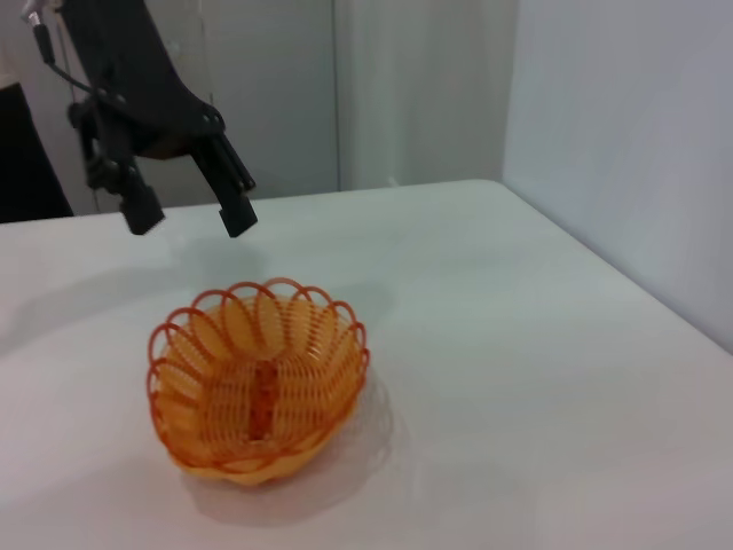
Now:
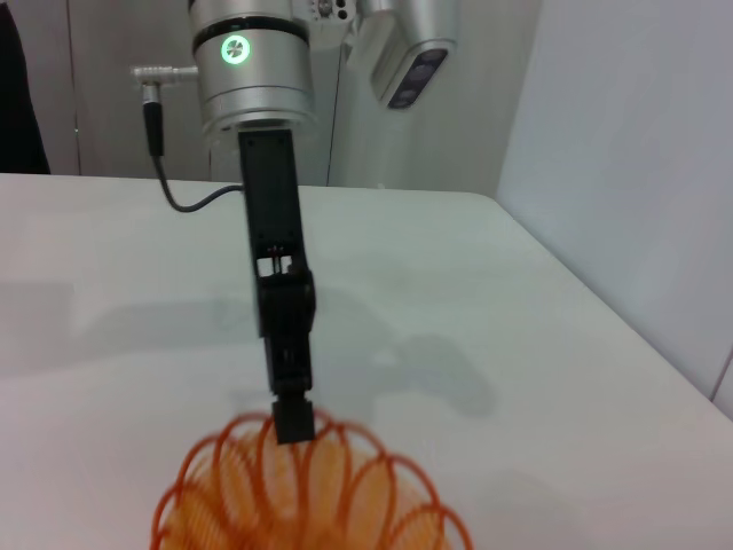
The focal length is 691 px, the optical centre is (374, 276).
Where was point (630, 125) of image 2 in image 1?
[623, 94]
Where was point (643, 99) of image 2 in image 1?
[632, 66]
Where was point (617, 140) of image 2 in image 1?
[613, 110]
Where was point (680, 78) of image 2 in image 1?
[667, 42]
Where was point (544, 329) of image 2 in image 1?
[560, 308]
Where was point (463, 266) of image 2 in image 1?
[473, 254]
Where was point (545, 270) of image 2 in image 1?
[556, 248]
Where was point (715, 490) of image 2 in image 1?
out of view
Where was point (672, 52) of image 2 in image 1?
[656, 16]
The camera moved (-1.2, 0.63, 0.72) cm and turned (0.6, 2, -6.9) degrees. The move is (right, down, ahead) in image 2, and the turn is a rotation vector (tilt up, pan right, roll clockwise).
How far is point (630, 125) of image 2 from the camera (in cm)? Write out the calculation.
Match in image 1: (623, 94)
Lens distortion: small
Corrected for the turn = (623, 94) rotated by (-0.6, -2, 6.9) degrees = (615, 133)
Disparity in x = 615 − 630 = -15 px
Pixels from centre = 615 − 374 = 241 px
Depth = (focal length × move right − pixels from centre × move ahead) ÷ disparity = (691 × (-1.2) − 241 × 0.72) ÷ (-15) = (-829.2 − 173.52) ÷ (-15) = -1002.72 ÷ (-15) = 66.8 cm
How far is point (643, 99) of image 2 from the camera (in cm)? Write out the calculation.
Match in image 1: (632, 66)
Lens distortion: small
Corrected for the turn = (632, 66) rotated by (-0.6, -2, 6.9) degrees = (627, 107)
Disparity in x = 627 − 643 = -16 px
Pixels from centre = 627 − 374 = 253 px
Depth = (focal length × move right − pixels from centre × move ahead) ÷ disparity = (691 × (-1.2) − 253 × 0.72) ÷ (-16) = (-829.2 − 182.16) ÷ (-16) = -1011.36 ÷ (-16) = 63.2 cm
